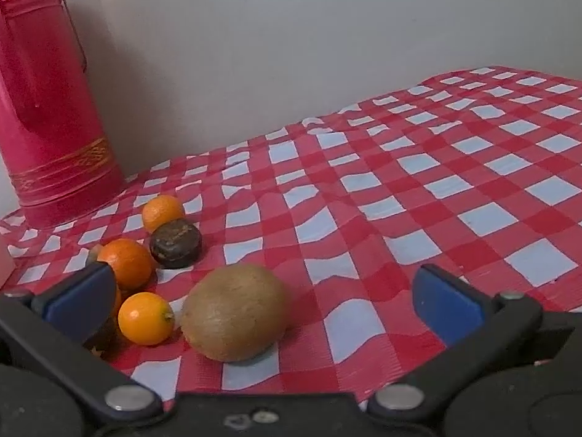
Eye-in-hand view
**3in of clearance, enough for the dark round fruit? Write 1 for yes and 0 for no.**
1

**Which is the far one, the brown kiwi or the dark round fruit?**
the dark round fruit

